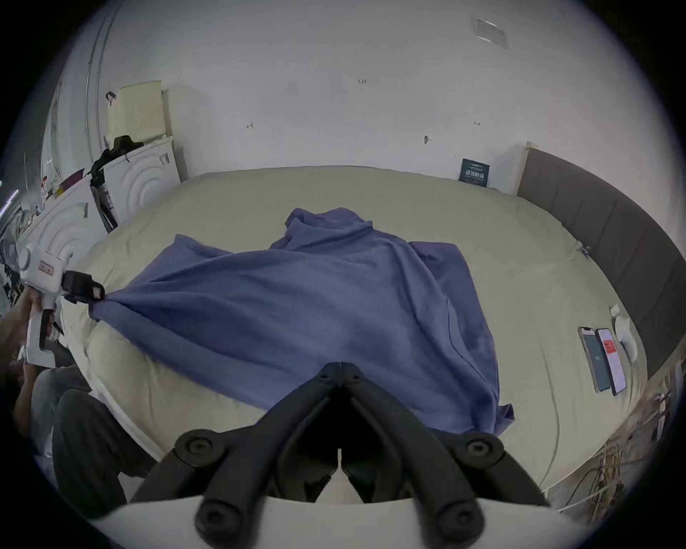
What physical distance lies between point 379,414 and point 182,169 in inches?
72.35

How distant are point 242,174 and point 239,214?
63.1cm

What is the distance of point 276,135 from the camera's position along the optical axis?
0.936 meters

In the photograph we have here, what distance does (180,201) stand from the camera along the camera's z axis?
64.7 cm

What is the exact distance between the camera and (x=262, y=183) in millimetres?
709

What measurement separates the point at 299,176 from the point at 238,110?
0.709m

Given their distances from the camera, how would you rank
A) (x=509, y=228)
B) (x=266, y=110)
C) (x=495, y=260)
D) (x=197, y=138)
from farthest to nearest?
(x=197, y=138), (x=266, y=110), (x=509, y=228), (x=495, y=260)

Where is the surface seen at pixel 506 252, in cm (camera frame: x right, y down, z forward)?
(37.0, -5.2, 36.4)

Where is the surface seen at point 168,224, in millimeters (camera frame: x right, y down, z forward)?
(-551, -159, 475)

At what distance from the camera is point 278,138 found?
94.6cm

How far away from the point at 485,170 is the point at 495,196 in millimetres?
301

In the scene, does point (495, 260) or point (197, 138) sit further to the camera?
point (197, 138)

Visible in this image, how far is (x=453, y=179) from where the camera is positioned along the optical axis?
948mm

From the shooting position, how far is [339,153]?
0.972 metres

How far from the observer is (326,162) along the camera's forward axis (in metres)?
1.017

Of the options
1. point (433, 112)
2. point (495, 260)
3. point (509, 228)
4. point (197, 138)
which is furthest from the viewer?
point (197, 138)

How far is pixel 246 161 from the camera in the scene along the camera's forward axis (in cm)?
105.2

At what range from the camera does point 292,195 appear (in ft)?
1.885

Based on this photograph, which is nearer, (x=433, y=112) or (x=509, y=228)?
(x=509, y=228)

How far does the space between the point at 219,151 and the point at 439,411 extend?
1.560m

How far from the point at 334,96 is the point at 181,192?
92.0cm

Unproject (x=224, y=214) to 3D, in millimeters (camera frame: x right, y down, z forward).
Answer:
(-332, -169, 490)
